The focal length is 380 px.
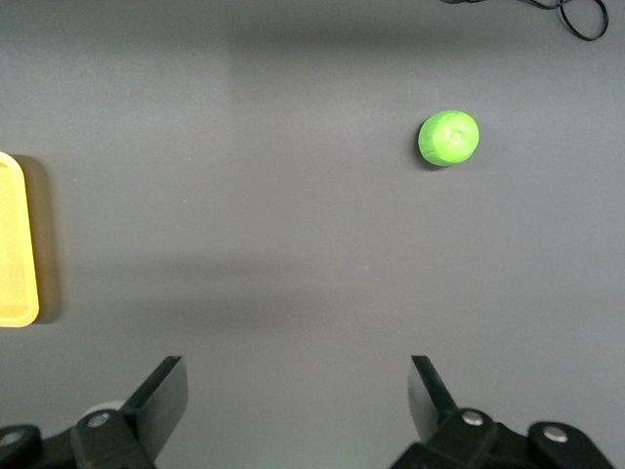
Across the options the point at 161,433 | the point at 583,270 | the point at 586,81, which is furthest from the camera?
the point at 583,270

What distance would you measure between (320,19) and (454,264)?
15.74 inches

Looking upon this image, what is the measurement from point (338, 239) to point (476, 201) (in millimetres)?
211

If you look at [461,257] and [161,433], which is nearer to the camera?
[161,433]

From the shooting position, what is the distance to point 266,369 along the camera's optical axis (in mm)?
612

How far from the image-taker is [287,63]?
0.519 meters

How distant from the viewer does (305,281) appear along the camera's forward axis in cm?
58.2

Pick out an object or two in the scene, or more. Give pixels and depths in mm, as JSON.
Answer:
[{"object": "apple", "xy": [449, 138], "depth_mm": 474}, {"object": "tray", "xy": [18, 243], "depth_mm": 572}]

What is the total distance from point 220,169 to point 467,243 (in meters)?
0.383

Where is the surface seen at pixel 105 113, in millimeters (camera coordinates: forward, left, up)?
(532, 297, 173)

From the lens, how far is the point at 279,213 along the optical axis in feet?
1.839

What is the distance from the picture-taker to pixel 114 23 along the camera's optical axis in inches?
20.03

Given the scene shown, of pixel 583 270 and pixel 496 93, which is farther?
pixel 583 270

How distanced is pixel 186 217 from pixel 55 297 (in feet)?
0.823

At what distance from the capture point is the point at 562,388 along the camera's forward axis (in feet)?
2.029

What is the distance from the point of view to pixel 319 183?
551 millimetres

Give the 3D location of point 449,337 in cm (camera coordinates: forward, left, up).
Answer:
(60.0, -21.5, -16.2)

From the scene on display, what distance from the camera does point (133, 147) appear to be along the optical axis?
541 mm
